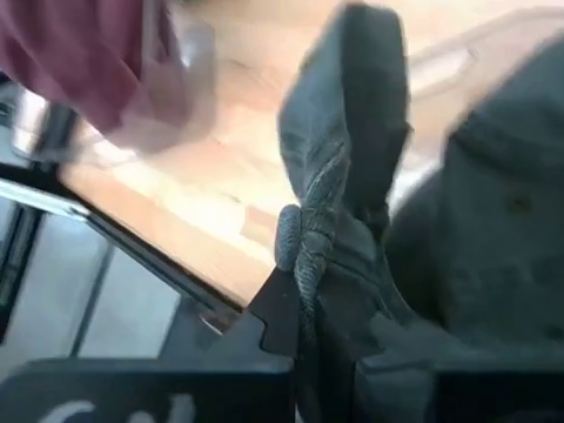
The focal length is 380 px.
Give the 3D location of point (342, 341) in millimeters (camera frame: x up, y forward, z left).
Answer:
(-23, 67, -11)

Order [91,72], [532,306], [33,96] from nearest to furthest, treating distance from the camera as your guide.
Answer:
[532,306]
[91,72]
[33,96]

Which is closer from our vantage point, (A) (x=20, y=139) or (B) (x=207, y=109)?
(B) (x=207, y=109)

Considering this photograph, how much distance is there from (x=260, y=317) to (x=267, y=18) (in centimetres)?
42.1

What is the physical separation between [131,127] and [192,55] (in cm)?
12.7

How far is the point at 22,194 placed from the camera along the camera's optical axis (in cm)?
53.0

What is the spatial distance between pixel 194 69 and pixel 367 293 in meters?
0.46

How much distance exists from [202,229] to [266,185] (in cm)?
9.8

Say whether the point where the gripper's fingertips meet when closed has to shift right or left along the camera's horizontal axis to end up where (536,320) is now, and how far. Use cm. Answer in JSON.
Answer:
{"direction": "right", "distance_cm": 12.6}

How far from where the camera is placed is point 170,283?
452 mm

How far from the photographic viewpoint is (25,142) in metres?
0.57

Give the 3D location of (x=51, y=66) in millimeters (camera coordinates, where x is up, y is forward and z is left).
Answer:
(135, 344, 215)

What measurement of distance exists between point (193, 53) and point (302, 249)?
0.45 m

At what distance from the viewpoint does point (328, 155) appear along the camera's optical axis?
10.4 centimetres

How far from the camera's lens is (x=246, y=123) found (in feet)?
1.37

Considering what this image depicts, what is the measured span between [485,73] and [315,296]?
0.29 metres

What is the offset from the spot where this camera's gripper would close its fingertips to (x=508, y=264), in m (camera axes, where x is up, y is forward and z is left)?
(-0.009, 0.093, -0.112)

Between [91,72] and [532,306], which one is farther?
[91,72]

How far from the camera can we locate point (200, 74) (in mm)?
464

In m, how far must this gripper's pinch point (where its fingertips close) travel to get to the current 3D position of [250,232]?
0.29

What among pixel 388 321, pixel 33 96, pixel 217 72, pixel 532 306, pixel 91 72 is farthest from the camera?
pixel 33 96

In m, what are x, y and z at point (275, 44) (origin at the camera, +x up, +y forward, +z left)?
(0.180, 0.408, 0.007)

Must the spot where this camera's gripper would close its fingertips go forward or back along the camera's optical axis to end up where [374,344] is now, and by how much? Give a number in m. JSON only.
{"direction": "back", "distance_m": 0.049}

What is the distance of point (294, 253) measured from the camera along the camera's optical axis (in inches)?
3.76

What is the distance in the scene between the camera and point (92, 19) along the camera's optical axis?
32.6 cm

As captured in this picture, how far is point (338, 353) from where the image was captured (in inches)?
2.78

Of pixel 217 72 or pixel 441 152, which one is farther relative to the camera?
pixel 217 72
